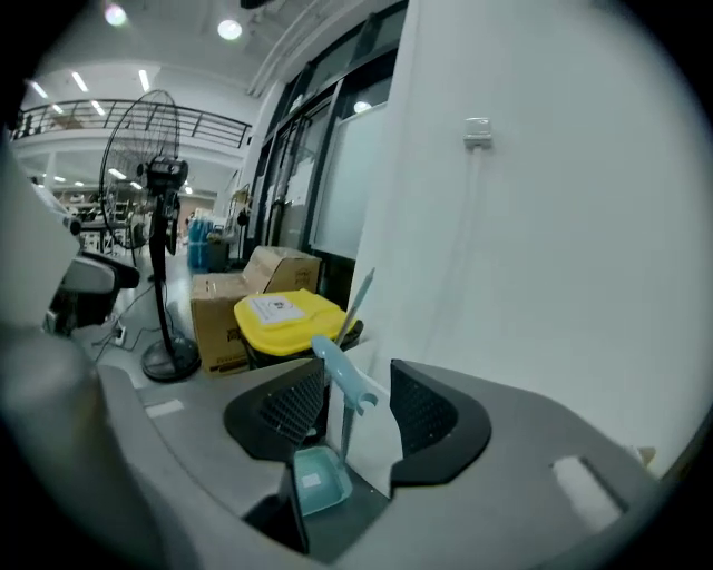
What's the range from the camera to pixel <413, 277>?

515 millimeters

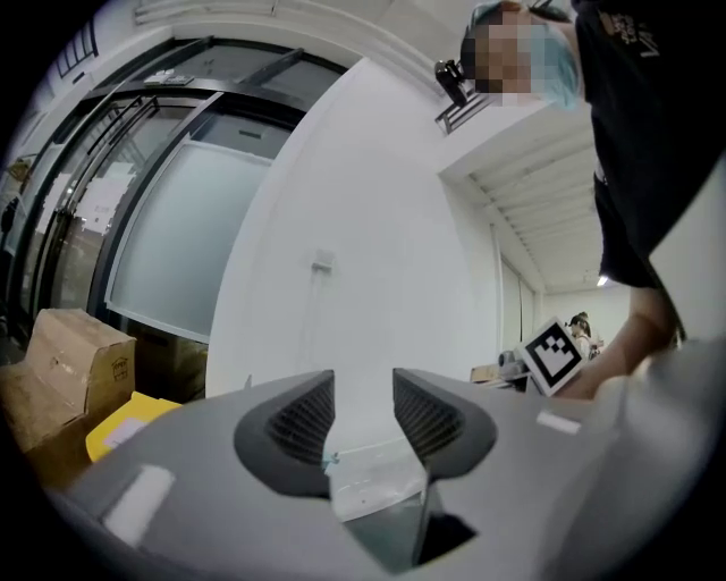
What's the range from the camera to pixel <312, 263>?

705 millimeters

